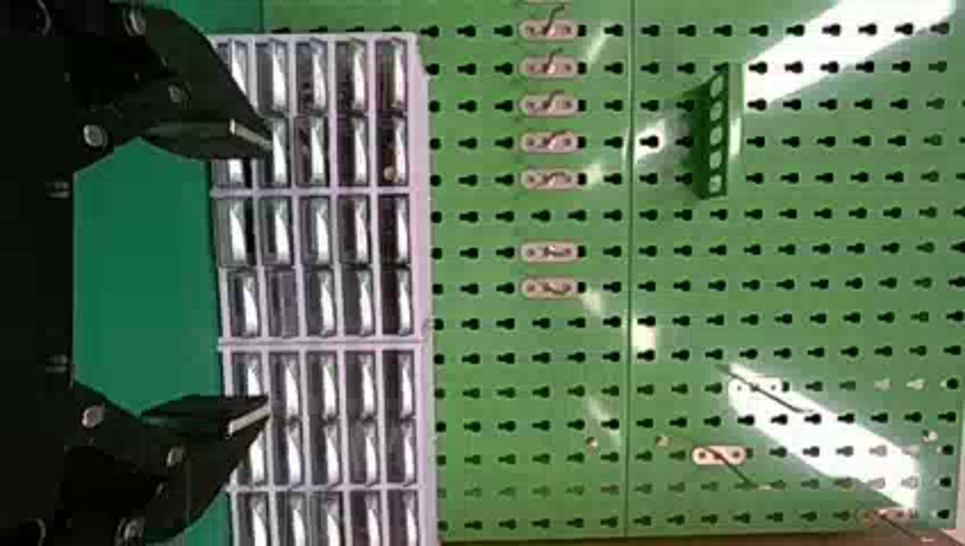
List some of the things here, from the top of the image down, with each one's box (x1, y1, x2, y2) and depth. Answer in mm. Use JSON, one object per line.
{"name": "green pegboard panel", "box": [266, 0, 965, 539], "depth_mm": 791}
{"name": "grey small parts organizer", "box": [212, 34, 437, 546], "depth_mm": 592}
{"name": "green tool holder", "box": [681, 64, 744, 198], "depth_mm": 724}

